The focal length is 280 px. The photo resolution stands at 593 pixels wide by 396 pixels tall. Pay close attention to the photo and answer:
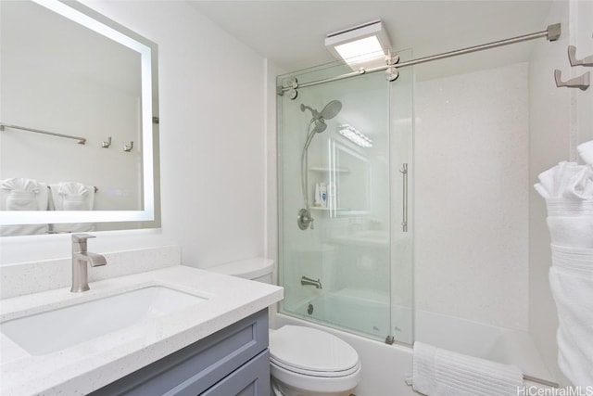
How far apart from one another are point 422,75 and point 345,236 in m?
1.44

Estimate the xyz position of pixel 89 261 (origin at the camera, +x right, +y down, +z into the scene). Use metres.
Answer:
(-0.65, 0.20, 0.89)

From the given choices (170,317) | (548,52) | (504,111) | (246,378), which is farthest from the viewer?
(504,111)

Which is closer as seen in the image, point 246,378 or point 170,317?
point 170,317

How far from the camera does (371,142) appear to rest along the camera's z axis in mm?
1967

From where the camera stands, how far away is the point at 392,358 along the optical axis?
5.29 feet

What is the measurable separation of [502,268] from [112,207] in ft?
8.23

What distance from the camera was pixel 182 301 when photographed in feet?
3.28

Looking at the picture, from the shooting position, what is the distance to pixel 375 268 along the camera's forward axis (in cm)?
197

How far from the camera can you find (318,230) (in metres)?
2.24

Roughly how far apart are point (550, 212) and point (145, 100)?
1.55 m

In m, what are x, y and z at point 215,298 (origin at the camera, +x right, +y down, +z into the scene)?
(-0.25, 0.31, 0.89)

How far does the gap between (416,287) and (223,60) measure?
2.27m

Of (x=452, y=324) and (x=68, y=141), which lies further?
(x=452, y=324)

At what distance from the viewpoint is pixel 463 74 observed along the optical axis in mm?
2238

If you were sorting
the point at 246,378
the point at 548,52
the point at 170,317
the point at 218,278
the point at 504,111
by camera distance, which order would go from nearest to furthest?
the point at 170,317 → the point at 246,378 → the point at 218,278 → the point at 548,52 → the point at 504,111

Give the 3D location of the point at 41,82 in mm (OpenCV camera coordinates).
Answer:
(-868, -394, 965)

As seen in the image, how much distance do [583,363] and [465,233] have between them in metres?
1.69

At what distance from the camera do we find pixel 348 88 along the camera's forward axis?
1998 millimetres

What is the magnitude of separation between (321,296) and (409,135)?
4.26ft

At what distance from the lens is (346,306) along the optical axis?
2.03 meters

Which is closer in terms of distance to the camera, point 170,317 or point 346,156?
point 170,317

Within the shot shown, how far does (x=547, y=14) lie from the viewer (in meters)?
1.51
